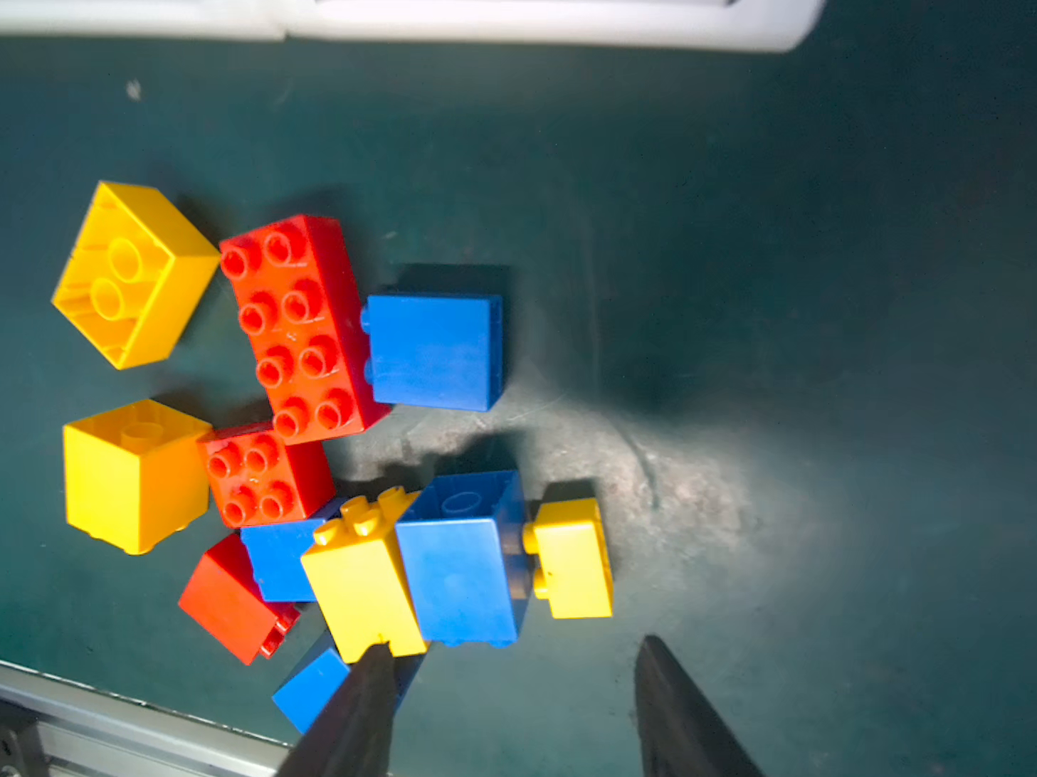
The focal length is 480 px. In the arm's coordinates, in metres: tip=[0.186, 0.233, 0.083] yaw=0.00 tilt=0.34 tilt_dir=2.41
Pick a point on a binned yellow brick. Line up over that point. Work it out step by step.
Binned yellow brick: pixel (351, 564)
Where the gripper would land: (546, 523)
Gap right in the image ≈ -0.059 m
Gap up in the image ≈ -0.012 m
Image right, in the arm's axes = (cos(yaw), sin(yaw)) = (cos(0.00), sin(0.00)) = (1.000, 0.000)
Image up, in the arm's axes = (-sin(yaw), cos(yaw)) = (0.000, 1.000)
Move = gap right * image right + gap up * image up = -0.059 * (1.000, 0.000) + (-0.012) * (0.000, 1.000) = (-0.059, -0.012) m
Goal = tip + move = (0.186, 0.233) + (-0.059, -0.012) = (0.127, 0.221) m
Distance to move = sqrt((-0.059)^2 + (-0.012)^2) = 0.060 m
Already lined up (within 0.02 m)? 0.060 >= 0.02, so no
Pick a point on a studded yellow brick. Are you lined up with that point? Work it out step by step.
Studded yellow brick: pixel (133, 455)
Where the gripper would land: (546, 523)
Gap right in the image ≈ -0.139 m
Gap up in the image ≈ 0.015 m
Image right, in the arm's axes = (cos(yaw), sin(yaw)) = (cos(0.00), sin(0.00)) = (1.000, 0.000)
Image up, in the arm's axes = (-sin(yaw), cos(yaw)) = (0.000, 1.000)
Move = gap right * image right + gap up * image up = -0.139 * (1.000, 0.000) + 0.015 * (0.000, 1.000) = (-0.139, 0.015) m
Goal = tip + move = (0.186, 0.233) + (-0.139, 0.015) = (0.047, 0.248) m
Distance to move = sqrt((-0.139)^2 + 0.015^2) = 0.140 m
Lined up (within 0.02 m)? 0.140 >= 0.02, so no
